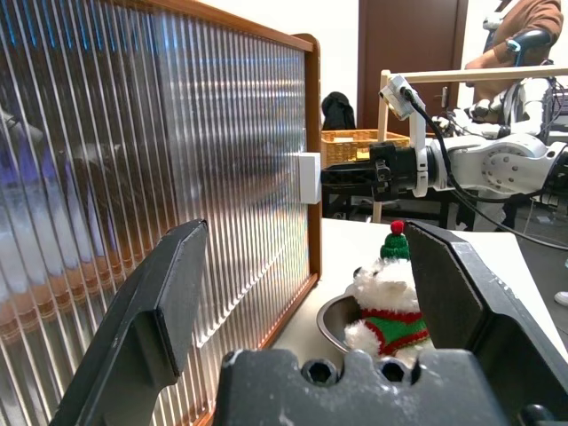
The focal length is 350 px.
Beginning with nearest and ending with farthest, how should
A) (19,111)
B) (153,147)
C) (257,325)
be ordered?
1. (19,111)
2. (153,147)
3. (257,325)

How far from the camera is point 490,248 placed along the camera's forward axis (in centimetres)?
63.3

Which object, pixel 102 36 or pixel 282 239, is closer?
pixel 102 36

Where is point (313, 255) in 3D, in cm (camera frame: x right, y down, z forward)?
(4.2, 5.7, 49.7)

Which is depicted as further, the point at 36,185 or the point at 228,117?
the point at 228,117

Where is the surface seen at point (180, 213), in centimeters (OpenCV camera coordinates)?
(-6.9, -0.1, 23.6)

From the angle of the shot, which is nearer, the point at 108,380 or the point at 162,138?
the point at 108,380

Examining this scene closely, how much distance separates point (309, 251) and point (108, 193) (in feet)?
1.119

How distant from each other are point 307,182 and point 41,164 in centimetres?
30.8

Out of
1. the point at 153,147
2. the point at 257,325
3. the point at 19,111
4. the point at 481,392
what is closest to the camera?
the point at 481,392

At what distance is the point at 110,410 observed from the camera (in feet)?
0.202

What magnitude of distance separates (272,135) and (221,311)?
6.97 inches

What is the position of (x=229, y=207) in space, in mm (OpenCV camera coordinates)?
(-45, -6, 291)

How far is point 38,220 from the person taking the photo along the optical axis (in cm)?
15.3

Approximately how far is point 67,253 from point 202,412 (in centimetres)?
17.8

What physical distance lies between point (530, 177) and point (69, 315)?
15.56 inches

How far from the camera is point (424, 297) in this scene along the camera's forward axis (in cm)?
9.5

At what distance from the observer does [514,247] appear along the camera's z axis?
2.083 ft

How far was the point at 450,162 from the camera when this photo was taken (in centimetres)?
38.7

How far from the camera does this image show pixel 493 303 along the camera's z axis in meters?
0.067

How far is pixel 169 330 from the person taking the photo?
0.071m

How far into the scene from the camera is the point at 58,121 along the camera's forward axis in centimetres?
15.6

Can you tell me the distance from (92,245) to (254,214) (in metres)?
0.170
